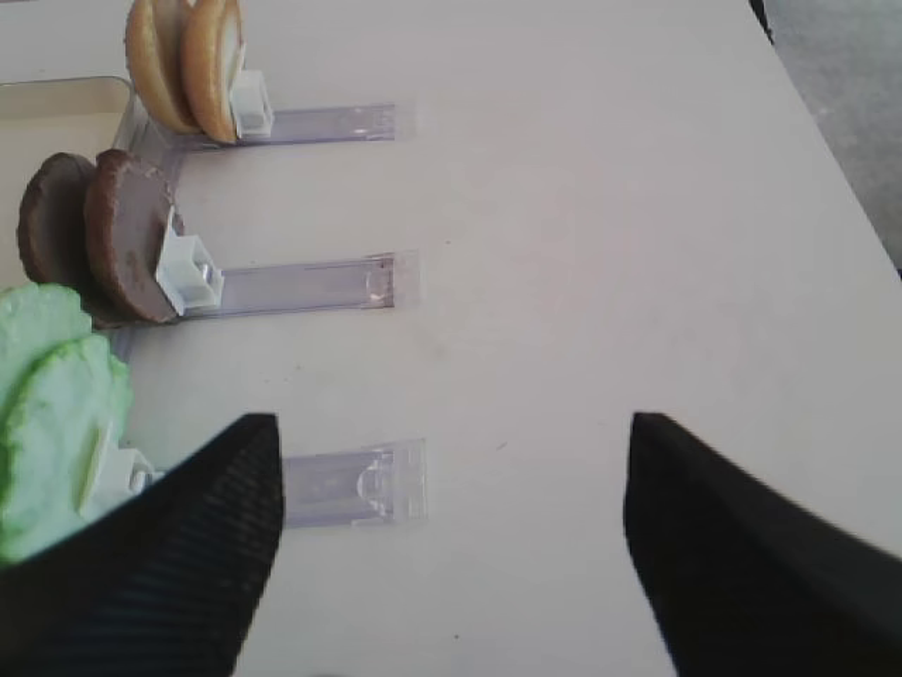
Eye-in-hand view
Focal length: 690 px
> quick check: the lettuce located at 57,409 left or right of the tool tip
left
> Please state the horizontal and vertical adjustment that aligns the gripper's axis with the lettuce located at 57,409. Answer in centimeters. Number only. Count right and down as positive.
[-15.2, 6.4]
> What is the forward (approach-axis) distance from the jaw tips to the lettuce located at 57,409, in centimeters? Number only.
13.2
